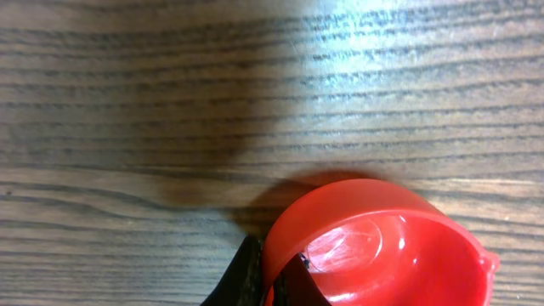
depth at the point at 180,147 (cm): 8.6
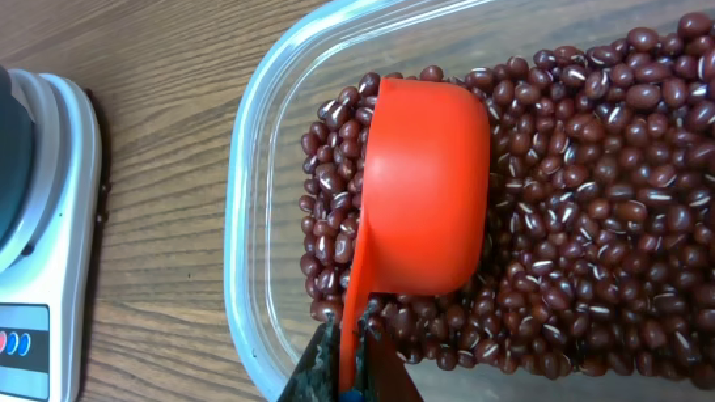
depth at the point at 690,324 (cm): 10.4
